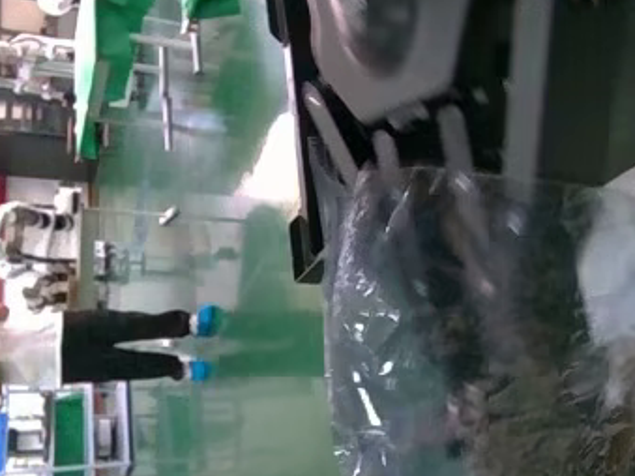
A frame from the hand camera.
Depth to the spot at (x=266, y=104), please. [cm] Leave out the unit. 378
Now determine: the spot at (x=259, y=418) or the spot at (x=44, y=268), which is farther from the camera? spot at (x=44, y=268)
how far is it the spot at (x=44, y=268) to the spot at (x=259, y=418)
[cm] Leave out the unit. 212
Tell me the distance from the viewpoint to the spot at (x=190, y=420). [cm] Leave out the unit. 479
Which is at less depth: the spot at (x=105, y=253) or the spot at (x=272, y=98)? spot at (x=272, y=98)
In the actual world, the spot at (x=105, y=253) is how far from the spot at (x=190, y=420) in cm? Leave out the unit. 315
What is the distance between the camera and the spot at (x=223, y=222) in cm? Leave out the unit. 435
